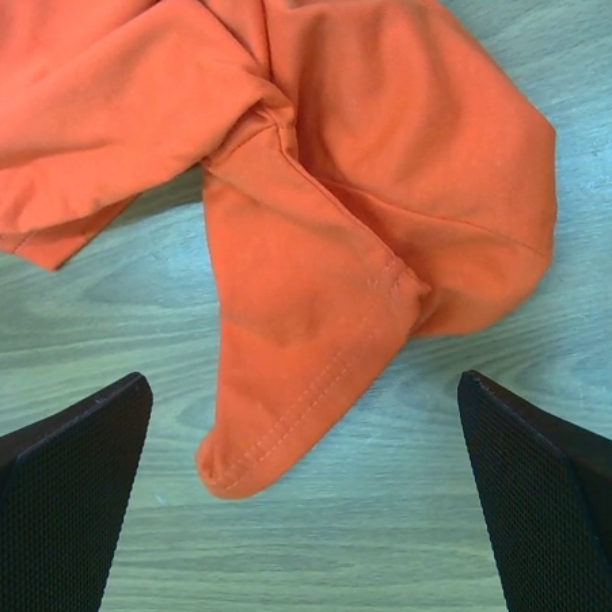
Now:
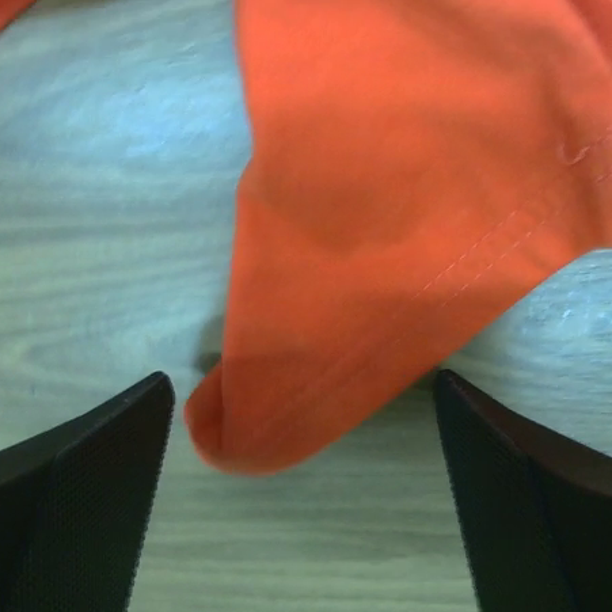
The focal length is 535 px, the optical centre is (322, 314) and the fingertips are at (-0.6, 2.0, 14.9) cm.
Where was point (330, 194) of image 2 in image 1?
[266, 316]
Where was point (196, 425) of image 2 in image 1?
[203, 461]
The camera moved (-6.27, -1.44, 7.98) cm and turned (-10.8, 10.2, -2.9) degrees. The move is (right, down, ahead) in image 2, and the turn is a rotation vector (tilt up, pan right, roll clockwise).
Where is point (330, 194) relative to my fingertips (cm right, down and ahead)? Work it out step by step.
Same point in image 1: (266, 316)
Lens distortion: small
Without the rotation = (266, 316) rotated by (10.8, -10.2, 2.9) degrees = (167, 206)
Disparity in x = 167 - 330 = -163 px
Pixels from centre = 167 - 322 = -155 px
Depth = (focal length * move right - pixels from centre * move ahead) / disparity = (535 * (-6.27) - (-155) * 7.98) / (-163) = (-3354.45 - (-1236.9)) / (-163) = -2117.55 / (-163) = 13.0 cm
Right of the camera = (x - centre x) * depth / focal length = (330 - 322) * 13.0 / 535 = 0.2 cm
Down from the camera = (y - centre y) * depth / focal length = (194 - 314) * 13.0 / 535 = -2.9 cm
From the fingertips = (right, down, depth) - fingertips = (0.2, -2.9, 13.0) - (-0.6, 2.0, 14.9) = (0.8, -4.9, -1.9) cm
Between the fingers? no
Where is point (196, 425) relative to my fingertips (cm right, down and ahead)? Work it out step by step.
Same point in image 1: (203, 461)
Lens distortion: small
Without the rotation = (203, 461) rotated by (10.8, -10.2, 2.9) degrees = (98, 353)
Disparity in x = 98 - 196 = -98 px
Pixels from centre = 98 - 322 = -224 px
Depth = (focal length * move right - pixels from centre * move ahead) / disparity = (535 * (-6.27) - (-224) * 7.98) / (-98) = (-3354.45 - (-1787.52)) / (-98) = -1566.93 / (-98) = 16.0 cm
Right of the camera = (x - centre x) * depth / focal length = (196 - 322) * 16.0 / 535 = -3.8 cm
Down from the camera = (y - centre y) * depth / focal length = (425 - 314) * 16.0 / 535 = 3.3 cm
From the fingertips = (right, down, depth) - fingertips = (-3.8, 3.3, 16.0) - (-0.6, 2.0, 14.9) = (-3.2, 1.3, 1.1) cm
Between the fingers? maybe
